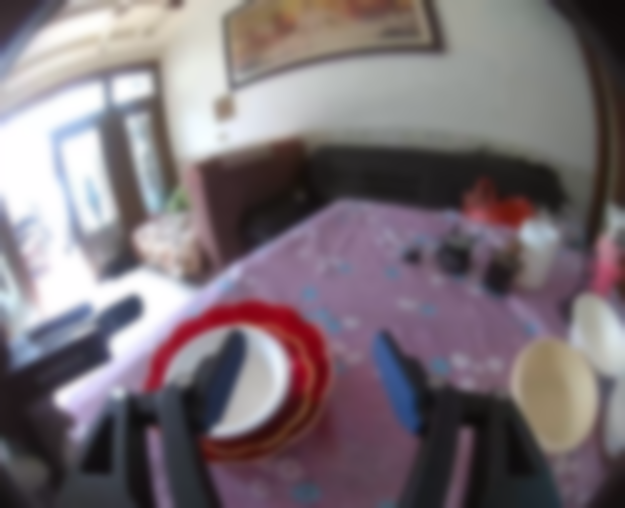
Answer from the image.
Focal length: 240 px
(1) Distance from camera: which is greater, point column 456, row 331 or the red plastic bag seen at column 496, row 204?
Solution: the red plastic bag seen at column 496, row 204
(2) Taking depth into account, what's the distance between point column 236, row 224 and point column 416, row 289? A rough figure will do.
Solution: roughly 1304 millimeters
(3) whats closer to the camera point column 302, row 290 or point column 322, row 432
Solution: point column 322, row 432
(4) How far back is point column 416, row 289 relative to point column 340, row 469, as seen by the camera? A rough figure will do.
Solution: roughly 198 millimeters
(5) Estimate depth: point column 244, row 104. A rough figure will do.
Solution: roughly 1874 millimeters
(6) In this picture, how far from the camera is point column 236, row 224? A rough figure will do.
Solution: roughly 1454 millimeters
